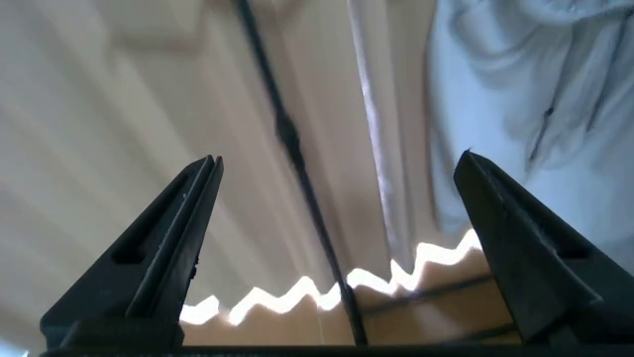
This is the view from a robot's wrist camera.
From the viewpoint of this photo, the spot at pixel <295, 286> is one hundred eighteen centimetres away.
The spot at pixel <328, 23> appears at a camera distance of fifty-six centimetres.
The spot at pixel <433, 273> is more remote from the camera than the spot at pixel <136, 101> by fifty-one centimetres.
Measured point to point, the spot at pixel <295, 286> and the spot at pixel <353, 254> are twenty-five centimetres apart.
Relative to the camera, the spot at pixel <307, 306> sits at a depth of one hundred sixteen centimetres.
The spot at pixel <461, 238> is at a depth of one hundred ten centimetres.
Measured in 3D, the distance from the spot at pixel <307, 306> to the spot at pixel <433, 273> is forty-six centimetres.
